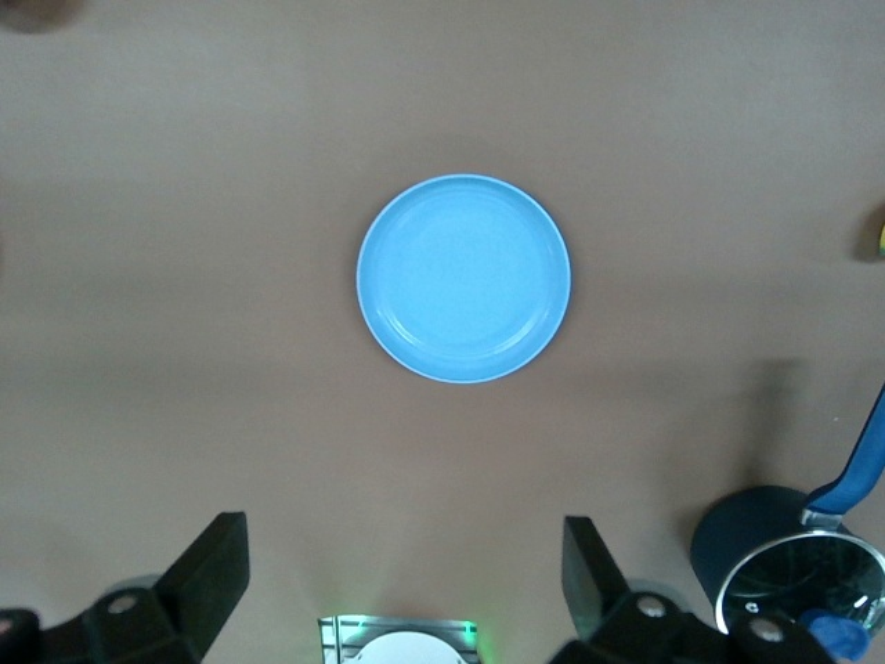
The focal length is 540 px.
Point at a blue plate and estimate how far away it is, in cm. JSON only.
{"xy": [465, 275], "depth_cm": 51.0}
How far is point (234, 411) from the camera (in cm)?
56.8
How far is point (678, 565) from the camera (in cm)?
61.0
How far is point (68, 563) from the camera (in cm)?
64.2
